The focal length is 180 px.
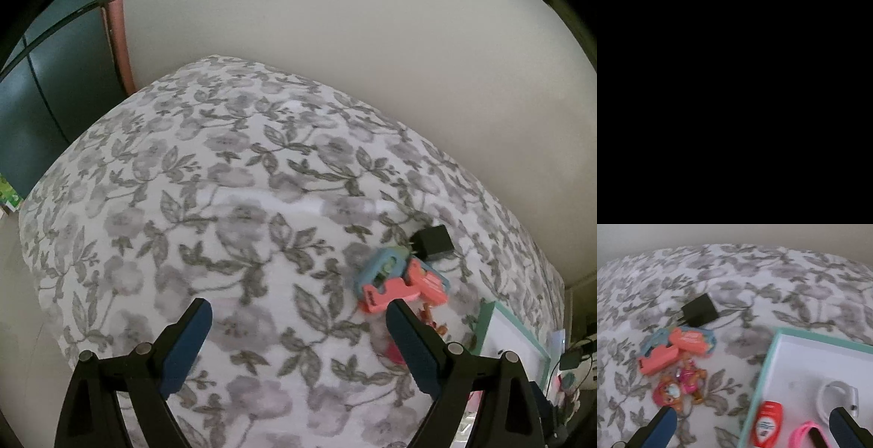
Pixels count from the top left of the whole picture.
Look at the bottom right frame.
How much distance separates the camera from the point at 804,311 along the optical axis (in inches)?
10.76

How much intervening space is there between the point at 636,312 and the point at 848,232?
528 millimetres

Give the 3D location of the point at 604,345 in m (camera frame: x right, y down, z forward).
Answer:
(-0.283, 0.014, 0.324)

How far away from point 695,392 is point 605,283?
57.1 cm

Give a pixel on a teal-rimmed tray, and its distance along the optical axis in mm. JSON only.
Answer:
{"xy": [844, 344], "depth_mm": 209}

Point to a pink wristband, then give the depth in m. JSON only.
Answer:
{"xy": [811, 447], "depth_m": 0.164}

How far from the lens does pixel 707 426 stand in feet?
0.671

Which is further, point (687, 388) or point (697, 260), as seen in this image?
point (697, 260)

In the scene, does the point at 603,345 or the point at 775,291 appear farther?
the point at 603,345

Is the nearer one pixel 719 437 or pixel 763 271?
pixel 719 437

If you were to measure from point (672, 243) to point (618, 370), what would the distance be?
1.500 ft

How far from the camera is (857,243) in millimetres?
346

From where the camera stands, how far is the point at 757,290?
1.070 ft

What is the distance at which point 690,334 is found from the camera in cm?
26.7

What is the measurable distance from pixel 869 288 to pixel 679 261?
0.462m

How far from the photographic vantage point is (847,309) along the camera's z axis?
0.258 meters

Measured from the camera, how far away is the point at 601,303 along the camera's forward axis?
17.31 inches

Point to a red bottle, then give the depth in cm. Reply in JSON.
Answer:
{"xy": [766, 423], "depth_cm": 17.4}

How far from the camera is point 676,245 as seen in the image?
0.547m

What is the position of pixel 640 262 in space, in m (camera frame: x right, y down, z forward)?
(-0.318, -0.250, 0.524)

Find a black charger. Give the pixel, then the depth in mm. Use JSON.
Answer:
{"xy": [698, 314], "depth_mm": 281}

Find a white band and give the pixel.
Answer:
(835,397)
